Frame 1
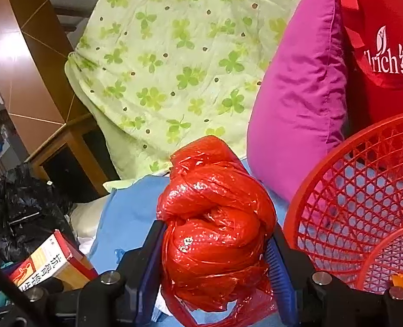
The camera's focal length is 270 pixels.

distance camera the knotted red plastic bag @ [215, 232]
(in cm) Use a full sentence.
The knotted red plastic bag @ [215, 232] lies at roughly 8.9 centimetres from the camera.
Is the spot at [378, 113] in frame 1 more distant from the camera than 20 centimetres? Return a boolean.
true
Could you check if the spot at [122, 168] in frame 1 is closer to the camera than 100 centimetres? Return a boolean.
false
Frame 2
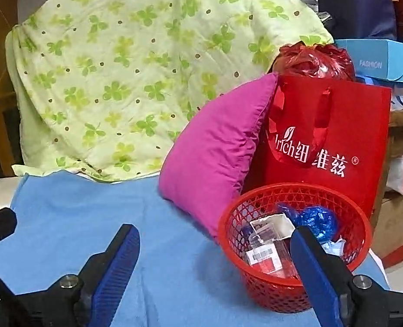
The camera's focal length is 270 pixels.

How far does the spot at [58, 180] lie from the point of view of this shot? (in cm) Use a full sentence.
The distance from the camera to the spot at [58, 180] is 88.4 centimetres.
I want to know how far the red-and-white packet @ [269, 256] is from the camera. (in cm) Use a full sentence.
From the viewpoint of this photo, the red-and-white packet @ [269, 256] is 38.5 centimetres away.
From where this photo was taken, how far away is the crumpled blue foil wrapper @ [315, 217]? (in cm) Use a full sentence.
The distance between the lens and the crumpled blue foil wrapper @ [315, 217] is 41.3 centimetres.
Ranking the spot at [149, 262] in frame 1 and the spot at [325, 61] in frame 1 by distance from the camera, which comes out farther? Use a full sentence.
Of the spot at [149, 262] in frame 1 and the spot at [325, 61] in frame 1, the more remote from the camera is the spot at [325, 61] in frame 1.
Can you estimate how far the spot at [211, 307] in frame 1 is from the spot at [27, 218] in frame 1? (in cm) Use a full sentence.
As the crow flies, the spot at [27, 218] in frame 1 to the spot at [211, 307] in frame 1 is 110.6 centimetres.
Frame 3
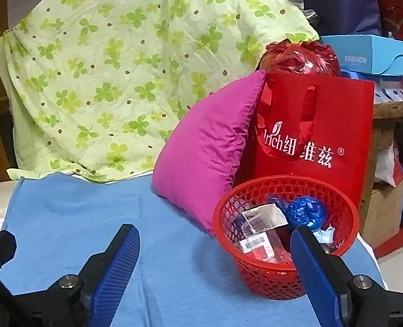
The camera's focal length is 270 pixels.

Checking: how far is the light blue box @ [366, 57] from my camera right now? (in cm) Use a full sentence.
The distance from the camera to the light blue box @ [366, 57] is 57.5 centimetres.
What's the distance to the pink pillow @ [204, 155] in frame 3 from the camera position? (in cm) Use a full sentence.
The camera sees the pink pillow @ [204, 155] in frame 3 at a depth of 62.0 centimetres.
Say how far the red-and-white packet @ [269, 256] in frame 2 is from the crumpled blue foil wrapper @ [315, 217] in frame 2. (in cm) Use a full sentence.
The actual distance between the red-and-white packet @ [269, 256] in frame 2 and the crumpled blue foil wrapper @ [315, 217] in frame 2 is close to 10.4 centimetres.
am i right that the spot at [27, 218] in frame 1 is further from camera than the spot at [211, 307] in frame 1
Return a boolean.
true
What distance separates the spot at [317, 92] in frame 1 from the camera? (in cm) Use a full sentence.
From the lens, the spot at [317, 92] in frame 1 is about 33.7 centimetres away.
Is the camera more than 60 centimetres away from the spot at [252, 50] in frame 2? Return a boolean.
true
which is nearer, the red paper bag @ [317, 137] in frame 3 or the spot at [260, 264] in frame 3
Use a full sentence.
When the red paper bag @ [317, 137] in frame 3 and the spot at [260, 264] in frame 3 are compared by distance to the camera, the closer is the spot at [260, 264] in frame 3.
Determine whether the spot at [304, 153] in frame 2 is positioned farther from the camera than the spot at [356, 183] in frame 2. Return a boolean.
true
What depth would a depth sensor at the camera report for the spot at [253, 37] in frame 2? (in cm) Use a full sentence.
From where the picture was taken, the spot at [253, 37] in frame 2 is about 79.5 centimetres away.
